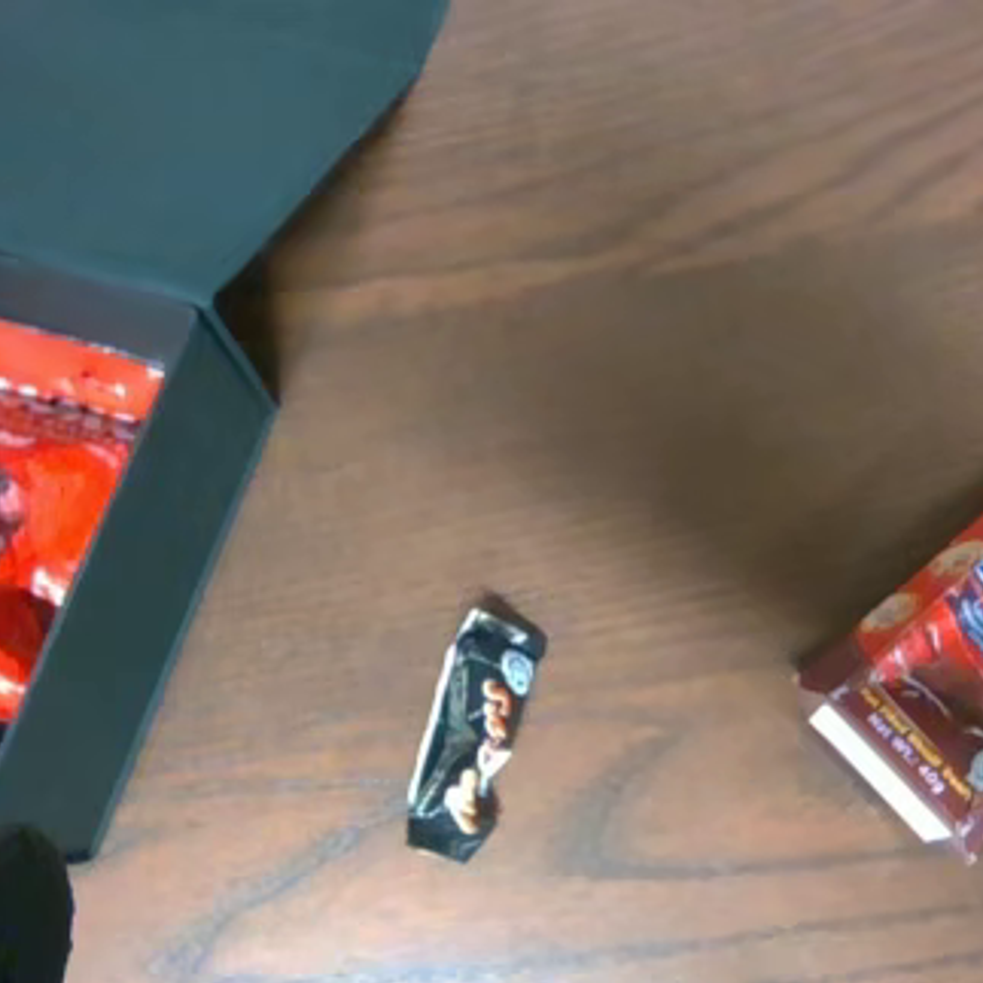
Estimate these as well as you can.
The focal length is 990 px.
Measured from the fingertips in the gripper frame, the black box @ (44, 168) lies 0.17 metres left, 0.05 metres up and 0.28 metres forward.
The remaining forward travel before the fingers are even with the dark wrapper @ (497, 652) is 0.22 metres.
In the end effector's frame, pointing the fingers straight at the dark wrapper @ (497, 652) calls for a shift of 0.02 metres left and 0.10 metres down.
